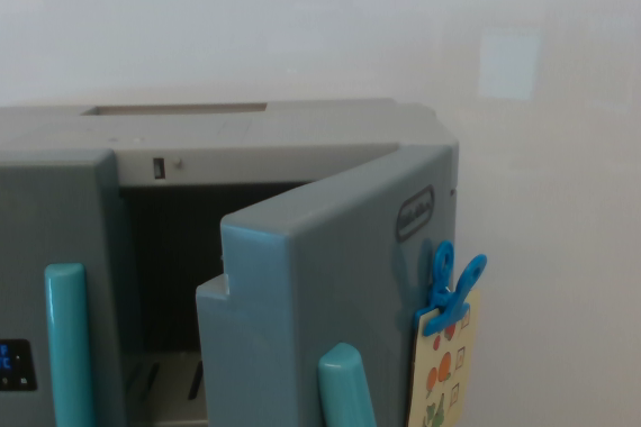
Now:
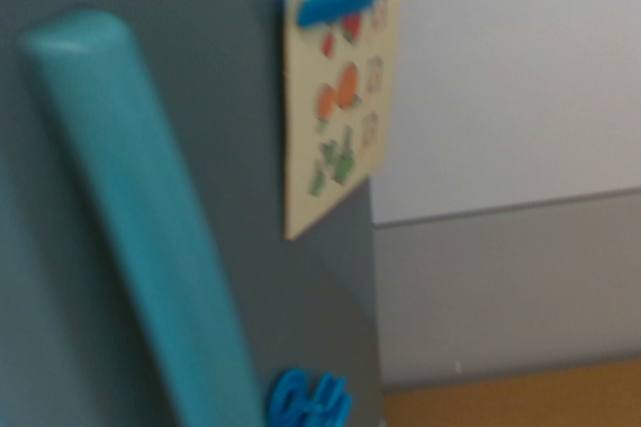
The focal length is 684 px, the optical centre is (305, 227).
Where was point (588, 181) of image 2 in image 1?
out of view
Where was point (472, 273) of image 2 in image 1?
out of view
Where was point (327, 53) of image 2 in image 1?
[436, 348]
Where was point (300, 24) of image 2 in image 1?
[424, 334]
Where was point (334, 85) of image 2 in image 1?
[438, 368]
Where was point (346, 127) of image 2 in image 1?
[442, 394]
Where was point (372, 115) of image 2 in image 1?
[457, 384]
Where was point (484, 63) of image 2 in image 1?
[526, 333]
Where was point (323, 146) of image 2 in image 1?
[428, 408]
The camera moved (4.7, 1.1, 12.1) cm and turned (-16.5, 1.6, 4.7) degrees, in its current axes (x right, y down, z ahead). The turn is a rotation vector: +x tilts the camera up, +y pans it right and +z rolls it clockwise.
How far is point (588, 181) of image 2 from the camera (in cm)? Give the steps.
Match in image 1: out of view, so can't triangulate
Depth ≈ 44.2 cm
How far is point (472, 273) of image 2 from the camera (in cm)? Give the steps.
Match in image 1: out of view, so can't triangulate
Depth ≈ 47.6 cm
